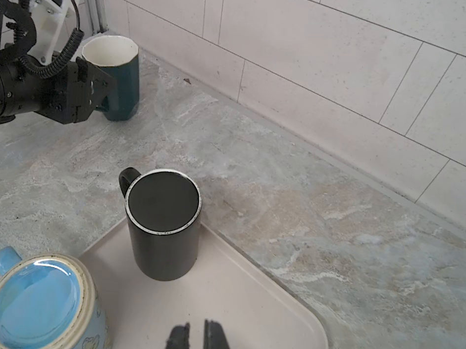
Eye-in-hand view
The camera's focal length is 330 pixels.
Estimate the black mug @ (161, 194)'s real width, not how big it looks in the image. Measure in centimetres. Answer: 7.2 centimetres
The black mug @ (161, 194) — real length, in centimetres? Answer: 11.8 centimetres
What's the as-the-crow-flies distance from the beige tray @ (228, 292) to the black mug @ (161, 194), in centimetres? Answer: 13.6 centimetres
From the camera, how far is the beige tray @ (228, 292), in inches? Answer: 15.2 inches
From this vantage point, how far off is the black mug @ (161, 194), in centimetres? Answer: 35.6 centimetres
